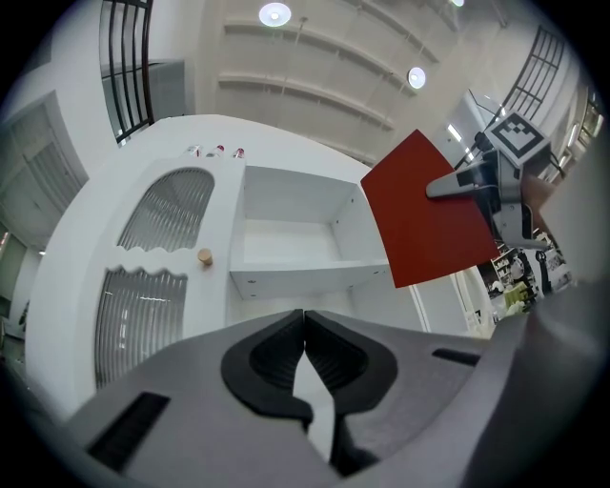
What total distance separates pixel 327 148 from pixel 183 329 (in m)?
1.746

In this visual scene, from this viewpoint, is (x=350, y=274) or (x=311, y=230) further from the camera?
(x=311, y=230)

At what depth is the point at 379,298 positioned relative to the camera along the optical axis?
38.8 cm

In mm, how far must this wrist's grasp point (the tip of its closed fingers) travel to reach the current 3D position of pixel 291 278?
180

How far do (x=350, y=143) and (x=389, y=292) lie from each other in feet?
17.934

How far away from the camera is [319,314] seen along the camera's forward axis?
9.7cm

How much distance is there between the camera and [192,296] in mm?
163

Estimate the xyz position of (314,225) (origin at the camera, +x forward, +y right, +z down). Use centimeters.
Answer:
(66.1, 4.4, -7.7)

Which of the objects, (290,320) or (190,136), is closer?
(290,320)

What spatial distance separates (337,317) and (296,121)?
16.098ft

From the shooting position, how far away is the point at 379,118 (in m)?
3.519

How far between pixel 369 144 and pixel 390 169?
5.751 meters

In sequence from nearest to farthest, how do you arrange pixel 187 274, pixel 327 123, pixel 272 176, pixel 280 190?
1. pixel 187 274
2. pixel 272 176
3. pixel 280 190
4. pixel 327 123

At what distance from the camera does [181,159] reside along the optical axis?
0.304m

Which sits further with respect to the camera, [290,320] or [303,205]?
[303,205]

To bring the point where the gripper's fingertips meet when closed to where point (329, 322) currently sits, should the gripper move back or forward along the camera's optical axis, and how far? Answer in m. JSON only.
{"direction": "back", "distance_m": 0.026}

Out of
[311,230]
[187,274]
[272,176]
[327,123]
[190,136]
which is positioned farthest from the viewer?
[327,123]

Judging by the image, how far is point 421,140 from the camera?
0.184 meters

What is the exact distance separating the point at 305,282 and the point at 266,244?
0.273 m

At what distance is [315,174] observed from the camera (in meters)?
0.449

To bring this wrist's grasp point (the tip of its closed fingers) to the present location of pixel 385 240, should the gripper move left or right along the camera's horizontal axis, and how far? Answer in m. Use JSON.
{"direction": "right", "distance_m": 0.147}

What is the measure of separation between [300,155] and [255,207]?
2.735 ft

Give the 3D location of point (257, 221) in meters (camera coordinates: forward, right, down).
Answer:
(0.581, -0.194, -0.085)

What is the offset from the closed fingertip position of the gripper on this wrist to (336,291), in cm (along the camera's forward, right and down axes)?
(37.8, 10.7, 12.1)

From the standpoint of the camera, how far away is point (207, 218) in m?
0.234

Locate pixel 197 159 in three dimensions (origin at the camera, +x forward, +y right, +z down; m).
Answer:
(0.318, -0.300, -0.232)

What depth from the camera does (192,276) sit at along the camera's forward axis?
0.581ft
